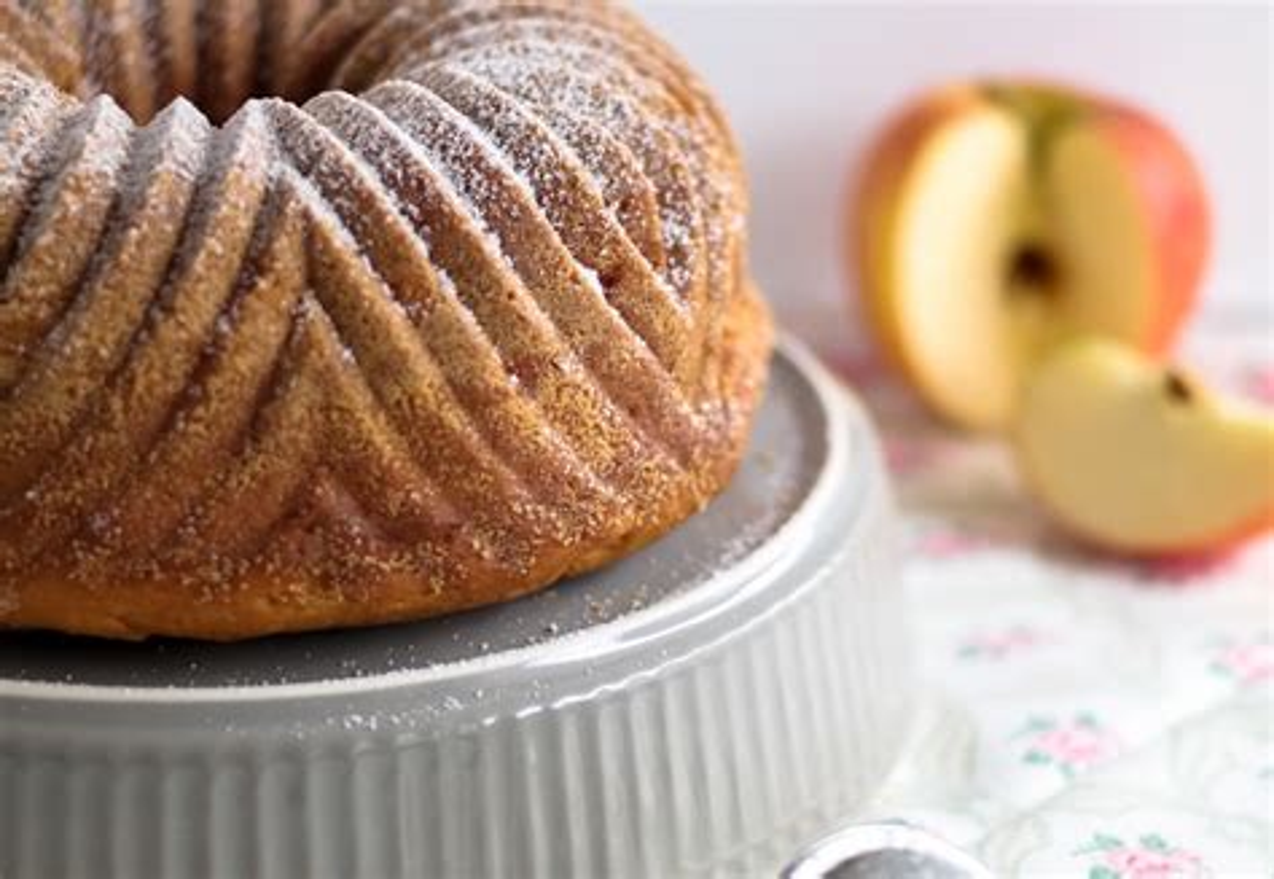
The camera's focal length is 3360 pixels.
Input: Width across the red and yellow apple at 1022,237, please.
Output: 7.6 cm
